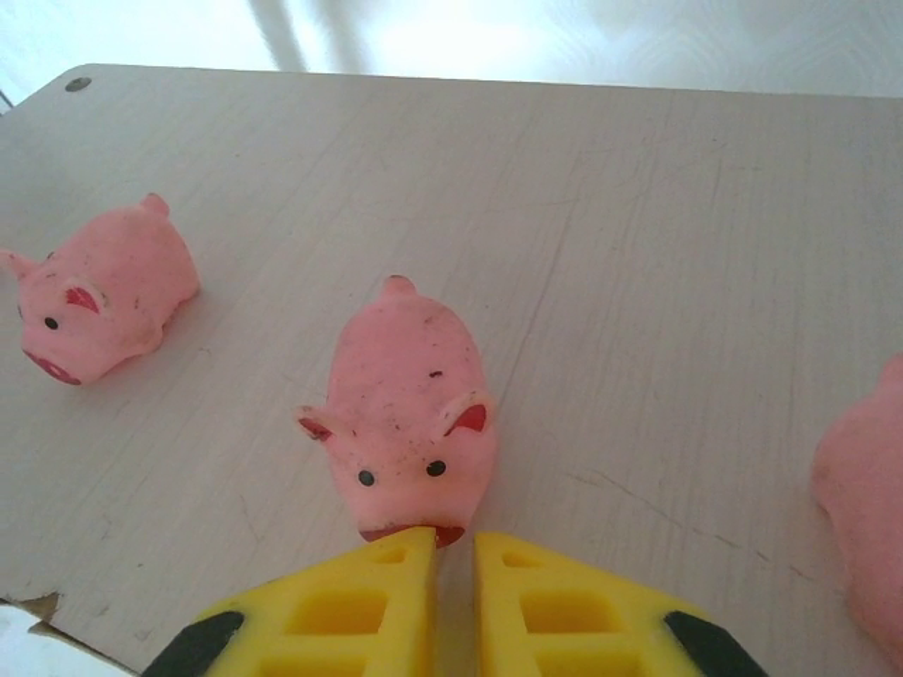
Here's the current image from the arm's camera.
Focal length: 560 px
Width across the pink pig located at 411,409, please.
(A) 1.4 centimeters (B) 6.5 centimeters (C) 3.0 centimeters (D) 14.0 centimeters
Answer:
C
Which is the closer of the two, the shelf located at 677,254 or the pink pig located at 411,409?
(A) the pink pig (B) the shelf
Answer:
A
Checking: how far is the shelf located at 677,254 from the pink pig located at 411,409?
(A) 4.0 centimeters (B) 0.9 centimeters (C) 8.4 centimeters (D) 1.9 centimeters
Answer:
C
